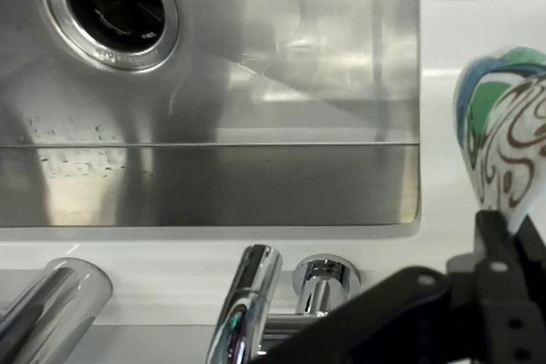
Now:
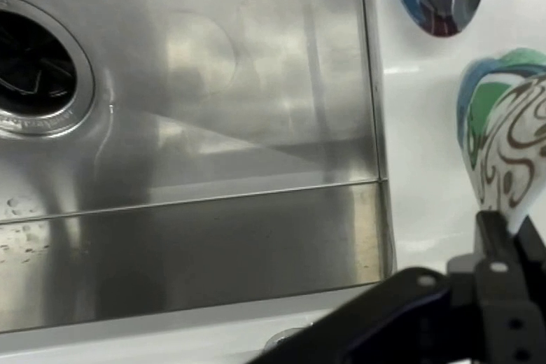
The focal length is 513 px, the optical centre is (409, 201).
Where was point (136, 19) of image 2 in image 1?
out of view
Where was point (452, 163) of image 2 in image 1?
hidden
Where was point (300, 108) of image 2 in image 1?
[358, 65]
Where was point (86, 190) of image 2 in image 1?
[161, 124]
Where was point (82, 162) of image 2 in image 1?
[160, 98]
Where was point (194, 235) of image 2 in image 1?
[249, 172]
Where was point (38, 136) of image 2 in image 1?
[127, 70]
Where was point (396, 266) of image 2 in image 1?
[423, 204]
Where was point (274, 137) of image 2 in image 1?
[329, 91]
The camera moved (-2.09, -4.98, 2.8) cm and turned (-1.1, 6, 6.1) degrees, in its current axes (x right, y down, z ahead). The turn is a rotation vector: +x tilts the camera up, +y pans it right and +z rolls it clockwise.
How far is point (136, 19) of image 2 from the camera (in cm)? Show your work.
In image 1: out of view, so can't triangulate
Estimated depth ~ 40.4 cm
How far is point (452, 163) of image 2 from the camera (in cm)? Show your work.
In image 1: hidden, so can't triangulate
Estimated depth ~ 31.7 cm
